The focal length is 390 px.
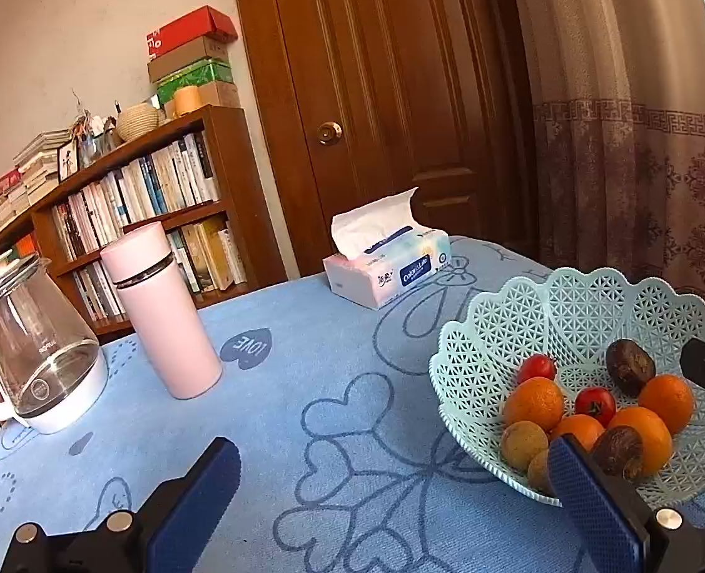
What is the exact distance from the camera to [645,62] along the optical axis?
53.1 cm

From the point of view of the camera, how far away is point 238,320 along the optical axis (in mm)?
468

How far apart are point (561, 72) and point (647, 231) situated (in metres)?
0.425

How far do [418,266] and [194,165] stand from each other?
2.788 ft

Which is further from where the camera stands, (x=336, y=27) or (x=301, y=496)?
(x=336, y=27)

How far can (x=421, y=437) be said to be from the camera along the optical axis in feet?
0.778

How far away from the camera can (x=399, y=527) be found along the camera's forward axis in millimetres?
180

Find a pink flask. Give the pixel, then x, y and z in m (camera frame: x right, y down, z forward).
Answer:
(163,311), at (-0.169, 0.018, 0.313)

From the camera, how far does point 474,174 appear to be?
1.111 m

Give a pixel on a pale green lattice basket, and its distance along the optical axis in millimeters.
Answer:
[585,298], 271 millimeters

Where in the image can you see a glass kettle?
[35,348]

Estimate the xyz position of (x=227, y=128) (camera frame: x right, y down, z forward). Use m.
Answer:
(-0.350, -0.439, 0.963)

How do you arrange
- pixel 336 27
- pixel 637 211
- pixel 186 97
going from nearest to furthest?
pixel 637 211 < pixel 186 97 < pixel 336 27

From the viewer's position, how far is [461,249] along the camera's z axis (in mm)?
501

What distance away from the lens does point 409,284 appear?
42.9 centimetres

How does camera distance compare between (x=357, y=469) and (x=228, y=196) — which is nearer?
(x=357, y=469)

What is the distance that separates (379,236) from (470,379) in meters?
0.241

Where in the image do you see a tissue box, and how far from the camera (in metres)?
(385, 267), 0.407 metres

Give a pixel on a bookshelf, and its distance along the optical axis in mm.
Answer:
[147, 211], 1068 mm

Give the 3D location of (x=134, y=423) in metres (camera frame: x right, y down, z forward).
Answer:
(-0.218, 0.126, 0.317)

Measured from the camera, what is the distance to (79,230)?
1.112 m

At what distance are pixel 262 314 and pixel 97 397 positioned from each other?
0.237 m

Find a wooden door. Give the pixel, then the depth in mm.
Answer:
[385,73], 1021 mm
